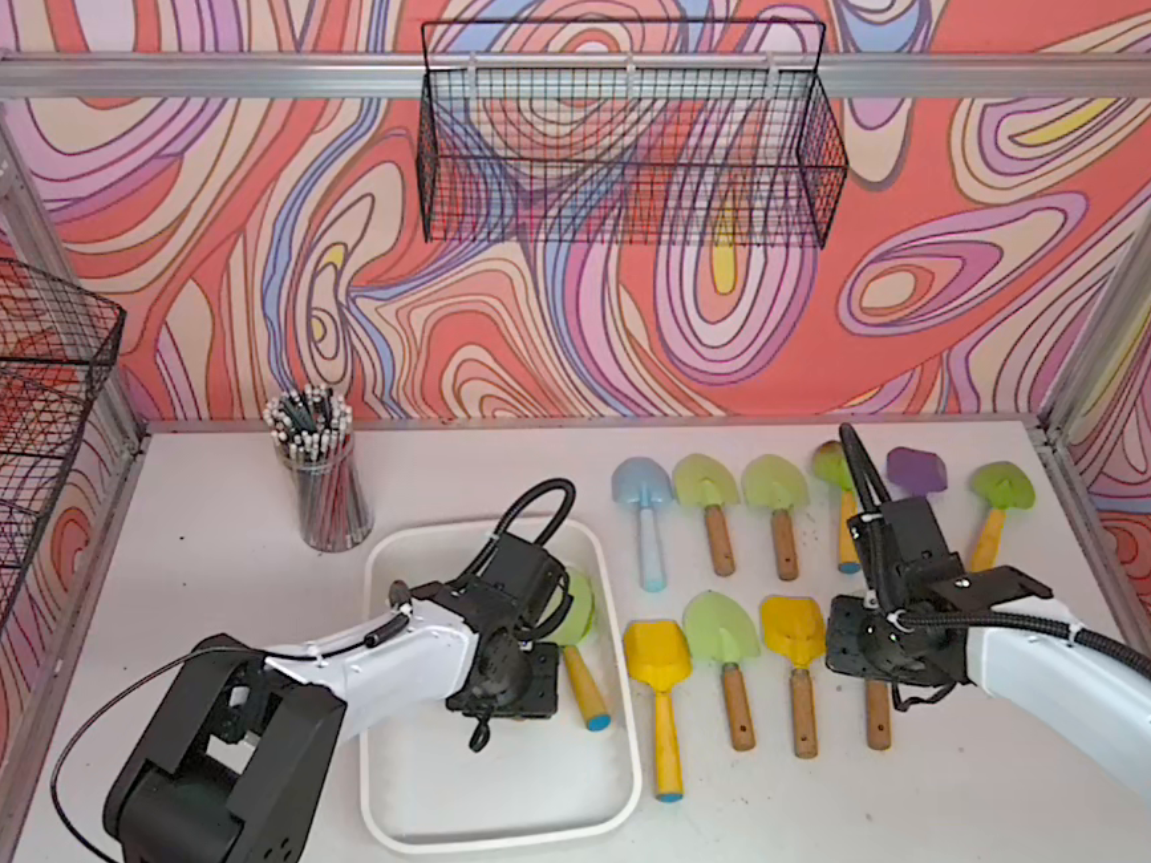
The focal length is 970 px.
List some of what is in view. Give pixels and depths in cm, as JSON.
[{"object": "pencil cup", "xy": [311, 428], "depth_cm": 97.5}]
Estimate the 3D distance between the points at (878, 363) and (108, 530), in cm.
96.9
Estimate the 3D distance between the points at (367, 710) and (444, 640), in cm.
9.3
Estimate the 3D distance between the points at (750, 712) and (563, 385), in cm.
48.0
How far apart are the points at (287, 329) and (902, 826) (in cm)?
85.6
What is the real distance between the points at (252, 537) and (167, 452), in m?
0.22
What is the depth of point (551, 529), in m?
0.88
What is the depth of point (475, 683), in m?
0.72
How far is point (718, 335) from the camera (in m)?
1.17
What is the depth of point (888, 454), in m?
1.20
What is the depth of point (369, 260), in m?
1.09
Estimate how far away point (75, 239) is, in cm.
104.9
